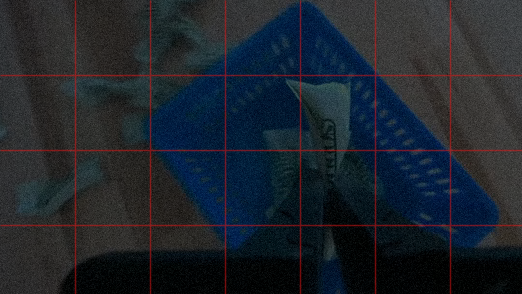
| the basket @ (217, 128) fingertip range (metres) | 0.116 |
